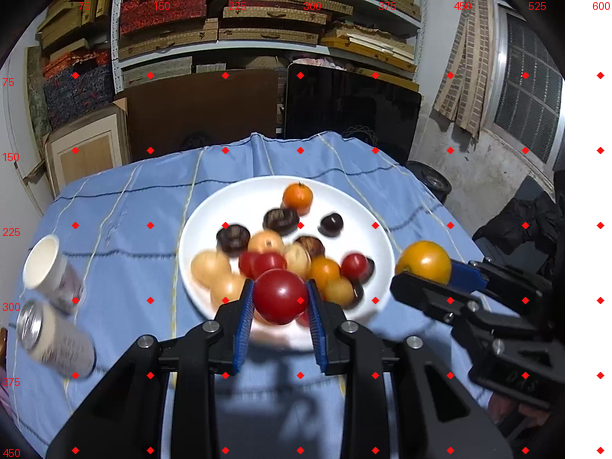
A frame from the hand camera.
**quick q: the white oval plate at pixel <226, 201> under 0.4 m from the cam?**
yes

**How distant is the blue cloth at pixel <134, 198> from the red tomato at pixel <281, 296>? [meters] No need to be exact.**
The straight-line distance between the red tomato at pixel <281, 296> and the blue cloth at pixel <134, 198> is 0.37 m.

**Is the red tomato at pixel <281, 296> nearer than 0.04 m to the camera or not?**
no

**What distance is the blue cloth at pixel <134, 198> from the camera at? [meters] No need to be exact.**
The depth at the blue cloth at pixel <134, 198> is 0.33 m.

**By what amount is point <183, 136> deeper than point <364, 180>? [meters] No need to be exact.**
From the viewpoint, point <183, 136> is farther than point <364, 180> by approximately 0.59 m.

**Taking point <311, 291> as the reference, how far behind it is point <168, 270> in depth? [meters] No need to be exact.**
In this image, point <168, 270> is behind point <311, 291> by roughly 0.13 m.

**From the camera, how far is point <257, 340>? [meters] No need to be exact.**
Point <257, 340> appears at a camera distance of 0.16 m.

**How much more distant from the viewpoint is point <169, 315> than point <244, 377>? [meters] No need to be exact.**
Relative to the camera, point <169, 315> is deeper than point <244, 377> by 0.03 m.

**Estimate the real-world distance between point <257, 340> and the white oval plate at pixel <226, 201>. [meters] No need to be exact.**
From point <257, 340> to the white oval plate at pixel <226, 201> it is 0.20 m.

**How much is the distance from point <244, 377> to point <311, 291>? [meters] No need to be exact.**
Point <244, 377> and point <311, 291> sit about 0.13 m from each other.

